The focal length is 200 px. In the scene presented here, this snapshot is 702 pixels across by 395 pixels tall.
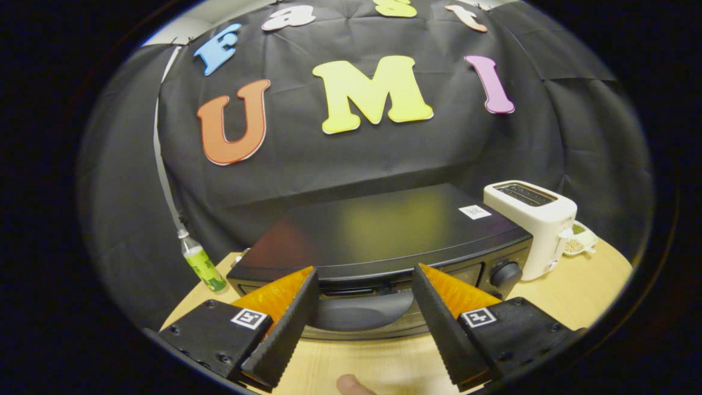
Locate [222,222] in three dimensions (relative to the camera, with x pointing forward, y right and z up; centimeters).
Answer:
(59.0, -46.1, -9.8)

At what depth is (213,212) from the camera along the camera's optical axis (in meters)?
0.581

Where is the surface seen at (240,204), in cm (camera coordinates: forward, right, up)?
(57.4, -36.0, -2.4)

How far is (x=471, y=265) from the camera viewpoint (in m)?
0.138

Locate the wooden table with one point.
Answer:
(578, 299)

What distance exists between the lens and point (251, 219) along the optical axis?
586 mm

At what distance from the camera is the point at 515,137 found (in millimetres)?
513

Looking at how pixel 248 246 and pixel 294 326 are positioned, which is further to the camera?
pixel 248 246

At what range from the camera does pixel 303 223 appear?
277 mm

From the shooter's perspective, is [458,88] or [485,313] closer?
[485,313]

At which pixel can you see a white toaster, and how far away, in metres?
[533, 224], 0.197 metres

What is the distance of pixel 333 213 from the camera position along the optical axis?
11.63 inches

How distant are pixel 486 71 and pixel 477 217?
0.706m

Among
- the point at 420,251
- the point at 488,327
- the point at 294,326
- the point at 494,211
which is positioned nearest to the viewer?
the point at 488,327

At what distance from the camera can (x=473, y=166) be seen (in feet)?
1.765

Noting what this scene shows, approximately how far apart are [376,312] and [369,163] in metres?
0.476

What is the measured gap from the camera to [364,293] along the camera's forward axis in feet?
0.477

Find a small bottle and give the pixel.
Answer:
[203, 266]

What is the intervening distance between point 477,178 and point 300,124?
593mm

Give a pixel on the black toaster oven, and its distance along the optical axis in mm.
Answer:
(385, 239), 193 mm

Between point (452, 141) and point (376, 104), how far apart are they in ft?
0.855
